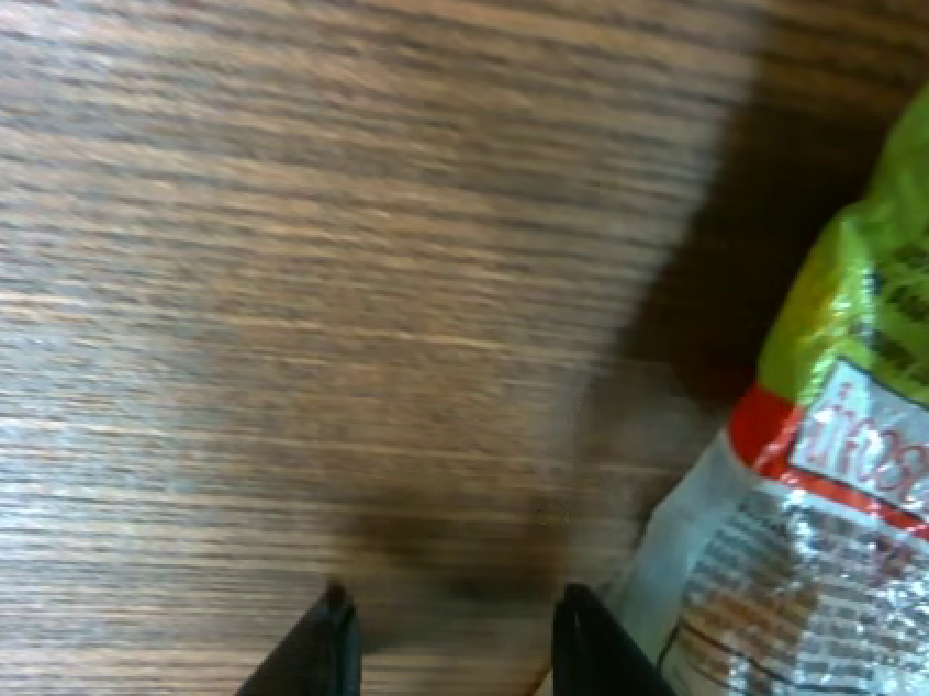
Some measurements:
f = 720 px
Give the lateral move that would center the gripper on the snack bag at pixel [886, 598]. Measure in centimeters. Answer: Right by 5.4 cm
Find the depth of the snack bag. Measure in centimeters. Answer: 8.8 cm
